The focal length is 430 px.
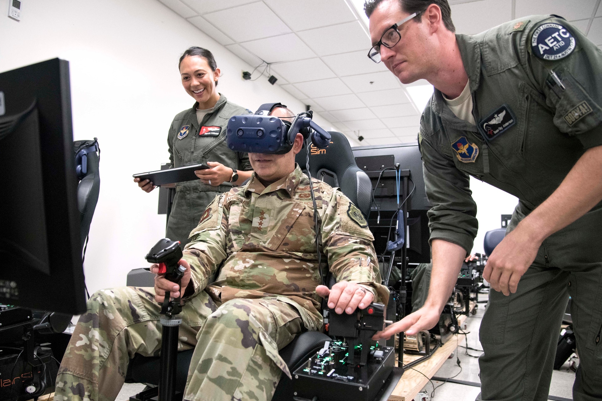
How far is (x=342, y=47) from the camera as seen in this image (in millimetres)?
4571

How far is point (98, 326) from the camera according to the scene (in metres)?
1.15

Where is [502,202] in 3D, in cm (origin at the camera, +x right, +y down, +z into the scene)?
(354, 4, 760)

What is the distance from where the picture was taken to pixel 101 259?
10.2 feet

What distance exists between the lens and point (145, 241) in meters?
3.55

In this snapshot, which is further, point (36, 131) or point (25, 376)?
point (25, 376)

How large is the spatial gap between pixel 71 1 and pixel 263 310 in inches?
111

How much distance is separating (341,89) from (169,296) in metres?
5.14

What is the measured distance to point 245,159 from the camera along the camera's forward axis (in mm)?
2157

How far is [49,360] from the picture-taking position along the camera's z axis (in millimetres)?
1897

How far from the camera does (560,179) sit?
107 centimetres

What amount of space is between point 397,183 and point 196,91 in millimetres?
1146

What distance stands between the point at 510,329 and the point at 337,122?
651 centimetres

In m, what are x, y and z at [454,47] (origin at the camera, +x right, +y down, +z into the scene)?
(0.40, -0.40, 1.12)

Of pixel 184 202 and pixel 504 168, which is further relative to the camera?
pixel 184 202

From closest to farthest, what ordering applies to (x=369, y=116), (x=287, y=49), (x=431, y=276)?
(x=431, y=276) < (x=287, y=49) < (x=369, y=116)

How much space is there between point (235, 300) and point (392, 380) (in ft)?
1.45

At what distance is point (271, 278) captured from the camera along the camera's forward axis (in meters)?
1.41

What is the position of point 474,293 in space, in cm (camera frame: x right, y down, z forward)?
(246, 133, 613)

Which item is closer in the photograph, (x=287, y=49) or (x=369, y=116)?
(x=287, y=49)

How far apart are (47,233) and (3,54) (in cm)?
262

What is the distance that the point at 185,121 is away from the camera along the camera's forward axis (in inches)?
90.4

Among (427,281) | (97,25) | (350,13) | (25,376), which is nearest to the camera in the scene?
(25,376)
